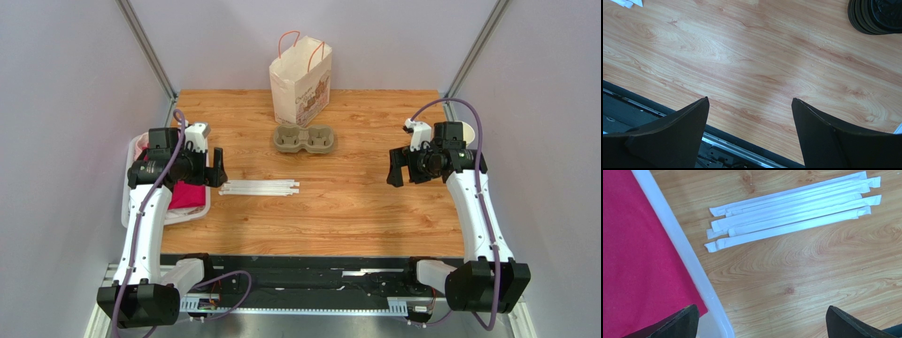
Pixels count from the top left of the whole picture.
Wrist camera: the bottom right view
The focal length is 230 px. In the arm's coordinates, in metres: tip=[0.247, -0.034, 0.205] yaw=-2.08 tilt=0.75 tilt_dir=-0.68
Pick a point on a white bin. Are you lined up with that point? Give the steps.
White bin: at (693, 271)
Where the gripper would land, going straight down: (743, 277)
Error right in the picture ≈ -0.056 m
Error up in the picture ≈ 0.019 m
Picture right, in the arm's axes = (cos(yaw), sin(yaw)) = (cos(-2.08), sin(-2.08)) = (-0.487, -0.873)
Picture up, in the arm's axes = (-sin(yaw), cos(yaw)) = (0.873, -0.487)
Move = error right × picture right + error up × picture up = -0.056 × (-0.487, -0.873) + 0.019 × (0.873, -0.487) = (0.044, 0.040) m
Target = tip + move = (0.247, -0.034) + (0.044, 0.040) = (0.291, 0.006) m
Distance to move = √(0.044² + 0.040²) = 0.059 m
Lined up (within 0.02 m)? 0.059 ≥ 0.02, so no
